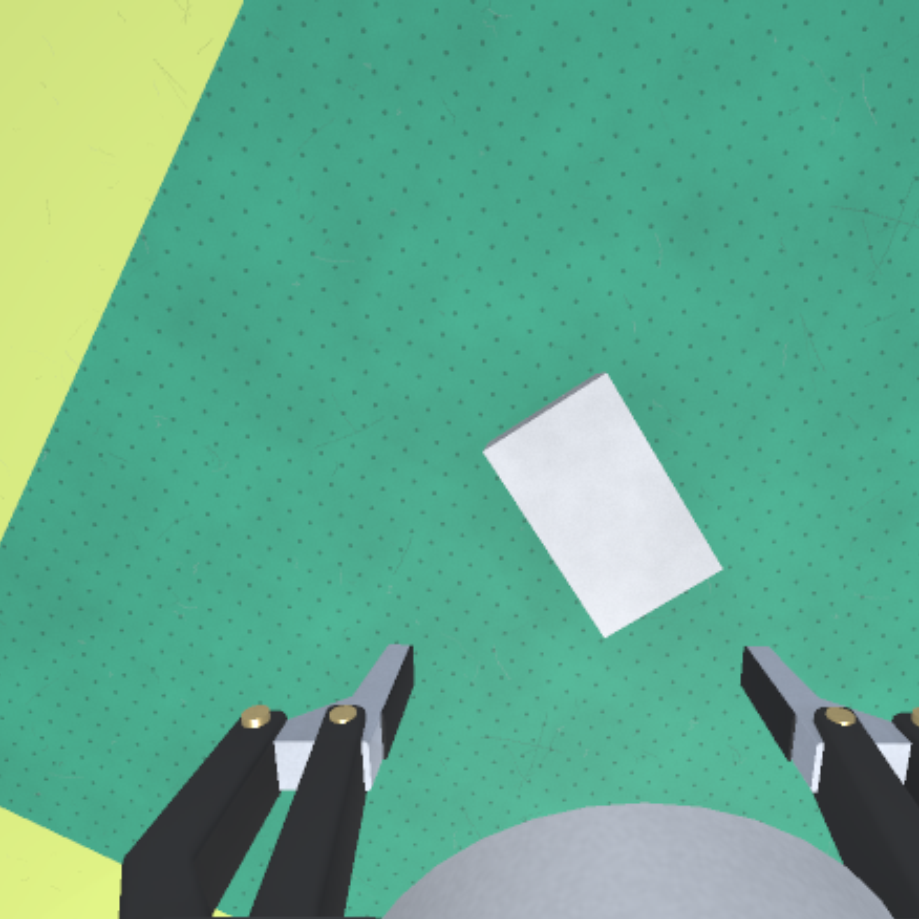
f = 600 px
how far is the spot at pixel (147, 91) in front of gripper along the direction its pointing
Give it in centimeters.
Around 13.2 cm forward.
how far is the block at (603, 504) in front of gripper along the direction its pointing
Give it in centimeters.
Around 9.5 cm forward.
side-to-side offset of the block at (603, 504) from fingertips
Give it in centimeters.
From here, 1.6 cm to the right.
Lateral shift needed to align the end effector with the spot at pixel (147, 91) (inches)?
Probably 6.1 in to the left.
